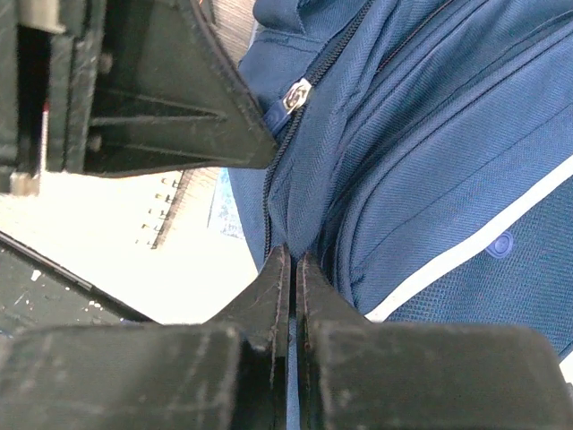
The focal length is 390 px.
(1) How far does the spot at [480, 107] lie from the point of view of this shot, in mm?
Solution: About 150 millimeters from the camera.
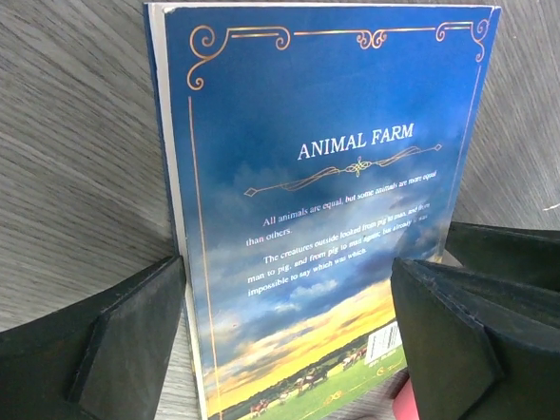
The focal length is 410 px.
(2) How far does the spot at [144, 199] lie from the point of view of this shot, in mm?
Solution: About 136 millimeters from the camera.
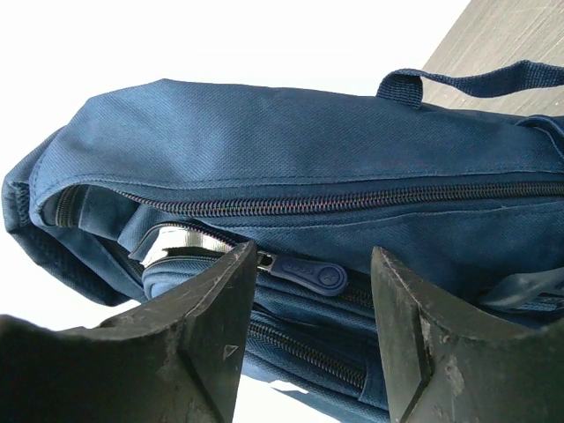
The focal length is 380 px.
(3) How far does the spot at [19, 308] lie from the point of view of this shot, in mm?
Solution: About 847 millimeters from the camera.
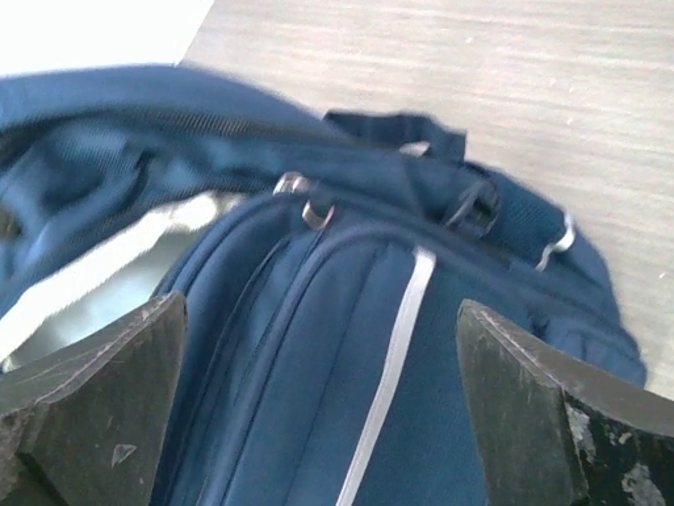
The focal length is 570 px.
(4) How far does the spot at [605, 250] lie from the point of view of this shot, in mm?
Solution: About 490 millimeters from the camera.
